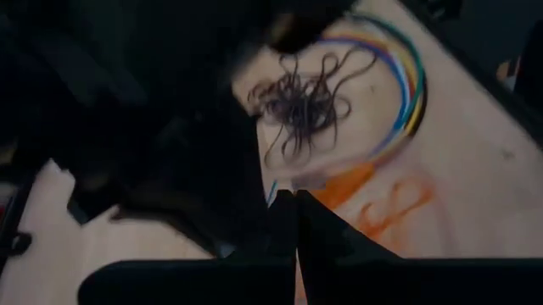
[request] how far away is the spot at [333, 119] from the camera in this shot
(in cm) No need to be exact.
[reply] 35 cm
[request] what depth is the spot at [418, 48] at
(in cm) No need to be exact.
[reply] 35 cm
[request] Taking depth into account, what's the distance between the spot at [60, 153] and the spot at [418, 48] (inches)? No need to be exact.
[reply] 15 in
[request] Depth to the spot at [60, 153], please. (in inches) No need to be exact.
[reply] 4 in
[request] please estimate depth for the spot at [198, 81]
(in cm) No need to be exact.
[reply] 9 cm
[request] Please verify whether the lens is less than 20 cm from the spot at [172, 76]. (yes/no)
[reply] Yes
